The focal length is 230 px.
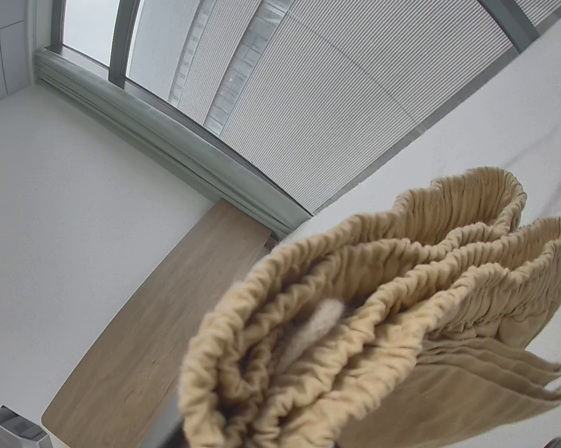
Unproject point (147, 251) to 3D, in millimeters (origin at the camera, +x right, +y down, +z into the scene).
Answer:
(-681, 127, 1036)

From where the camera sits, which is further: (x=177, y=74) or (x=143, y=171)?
(x=143, y=171)

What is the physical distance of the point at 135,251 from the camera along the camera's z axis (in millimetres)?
1003

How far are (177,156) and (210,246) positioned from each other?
0.58 meters

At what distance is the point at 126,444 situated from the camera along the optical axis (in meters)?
0.47

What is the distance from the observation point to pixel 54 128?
1.05 metres

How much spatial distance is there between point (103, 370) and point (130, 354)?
0.13 metres

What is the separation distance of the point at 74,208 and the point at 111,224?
0.23 meters

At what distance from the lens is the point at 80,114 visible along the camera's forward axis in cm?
121.5

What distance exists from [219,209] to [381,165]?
0.91 meters

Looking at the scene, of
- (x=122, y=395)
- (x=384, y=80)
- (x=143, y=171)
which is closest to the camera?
(x=122, y=395)

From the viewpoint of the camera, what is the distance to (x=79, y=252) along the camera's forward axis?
83.3 centimetres

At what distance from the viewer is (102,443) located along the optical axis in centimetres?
42.8

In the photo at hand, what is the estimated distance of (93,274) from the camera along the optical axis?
0.82 m

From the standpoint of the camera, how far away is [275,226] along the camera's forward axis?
1.38 metres

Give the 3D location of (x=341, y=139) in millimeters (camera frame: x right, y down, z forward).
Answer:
(291, -397, 1059)

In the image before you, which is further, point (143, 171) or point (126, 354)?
point (143, 171)

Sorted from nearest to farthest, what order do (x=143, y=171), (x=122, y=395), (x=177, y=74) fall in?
(x=122, y=395) → (x=177, y=74) → (x=143, y=171)

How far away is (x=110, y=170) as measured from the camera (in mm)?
1147

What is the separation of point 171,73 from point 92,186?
0.80 m

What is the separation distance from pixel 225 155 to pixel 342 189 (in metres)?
0.65

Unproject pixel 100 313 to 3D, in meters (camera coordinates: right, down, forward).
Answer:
(-0.795, 0.374, 0.757)
